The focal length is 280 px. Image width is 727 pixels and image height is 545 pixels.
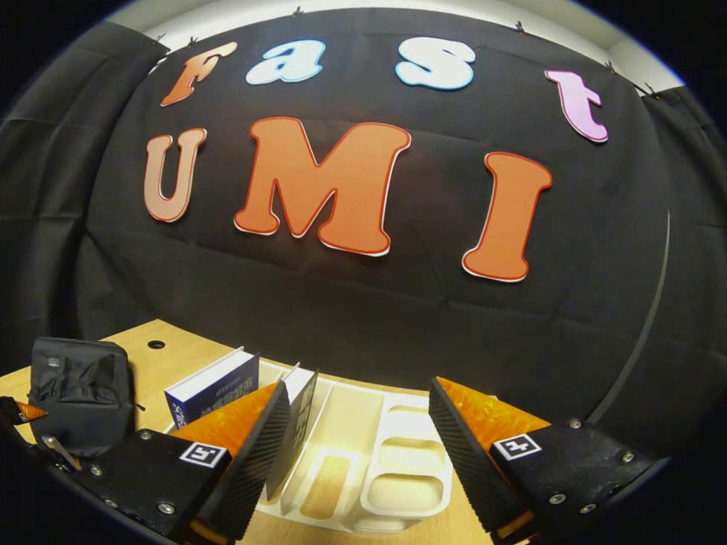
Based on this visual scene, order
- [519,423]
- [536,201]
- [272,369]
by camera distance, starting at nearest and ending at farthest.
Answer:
[519,423], [272,369], [536,201]

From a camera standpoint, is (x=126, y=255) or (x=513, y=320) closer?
(x=513, y=320)

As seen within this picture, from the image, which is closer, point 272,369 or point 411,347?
point 272,369

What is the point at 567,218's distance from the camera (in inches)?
18.63

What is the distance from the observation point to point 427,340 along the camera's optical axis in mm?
599

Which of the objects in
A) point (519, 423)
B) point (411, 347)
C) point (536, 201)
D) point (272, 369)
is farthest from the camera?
point (411, 347)

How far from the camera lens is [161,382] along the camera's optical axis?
0.442 m

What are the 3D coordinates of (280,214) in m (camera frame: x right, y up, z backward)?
(-0.179, 0.143, -0.562)

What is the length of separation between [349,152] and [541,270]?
0.498 meters

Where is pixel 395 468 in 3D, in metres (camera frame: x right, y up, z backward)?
(0.038, -0.235, -0.217)

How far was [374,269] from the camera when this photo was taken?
1.855 feet

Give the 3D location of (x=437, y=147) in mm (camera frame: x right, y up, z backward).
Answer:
(152, 284, -485)

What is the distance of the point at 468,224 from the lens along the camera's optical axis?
51.2 cm

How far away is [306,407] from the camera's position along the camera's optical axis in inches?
13.28

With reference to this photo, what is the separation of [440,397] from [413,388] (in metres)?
0.596

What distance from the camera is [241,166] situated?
0.555 meters

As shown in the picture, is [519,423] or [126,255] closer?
[519,423]

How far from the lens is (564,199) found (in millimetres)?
463

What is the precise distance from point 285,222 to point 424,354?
46.7 cm

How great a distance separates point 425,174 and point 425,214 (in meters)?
0.092

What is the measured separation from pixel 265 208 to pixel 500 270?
1.733 feet

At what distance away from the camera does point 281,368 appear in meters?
0.368

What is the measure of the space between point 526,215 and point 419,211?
0.760 ft
